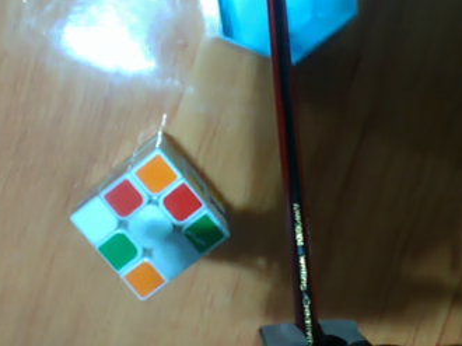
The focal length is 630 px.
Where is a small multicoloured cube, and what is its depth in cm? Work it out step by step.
Location: (150, 220)
Opposite edges: (113, 173), (192, 262)
Apparent size = √((192 − 113)² + (262 − 173)²) = 119 px
True size ≈ 5.7 cm
Depth = focal length × true size ÷ apparent size = 630 × 5.7 ÷ 119 = 30.2 cm
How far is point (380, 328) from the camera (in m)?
0.38
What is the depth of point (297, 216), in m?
0.19
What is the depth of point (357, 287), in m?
0.37
